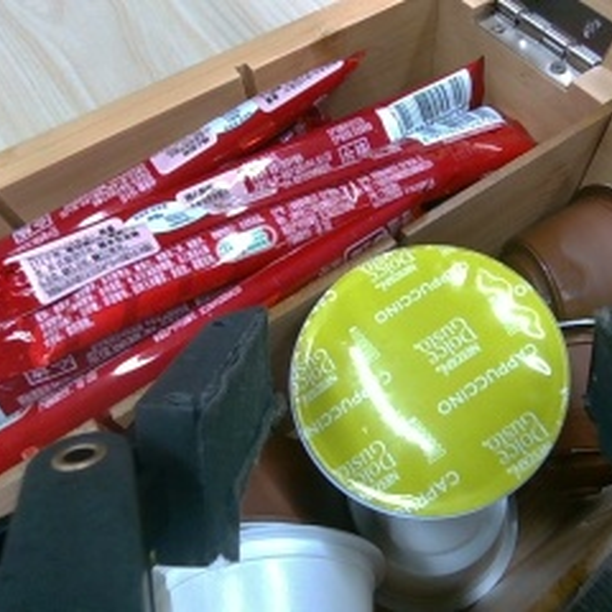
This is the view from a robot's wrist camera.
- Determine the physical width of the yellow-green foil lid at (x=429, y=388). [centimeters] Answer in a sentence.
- The yellow-green foil lid at (x=429, y=388) has a width of 5.2 cm.
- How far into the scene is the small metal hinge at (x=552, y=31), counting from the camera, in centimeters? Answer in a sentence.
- The distance between the lens and the small metal hinge at (x=552, y=31) is 15.7 cm.
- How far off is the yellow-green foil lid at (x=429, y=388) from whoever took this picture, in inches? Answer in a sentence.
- The yellow-green foil lid at (x=429, y=388) appears at a camera distance of 4.1 in.
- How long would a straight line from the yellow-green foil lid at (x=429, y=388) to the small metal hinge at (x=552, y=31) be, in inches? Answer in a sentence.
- The estimated distance from the small metal hinge at (x=552, y=31) to the yellow-green foil lid at (x=429, y=388) is 4.5 in.
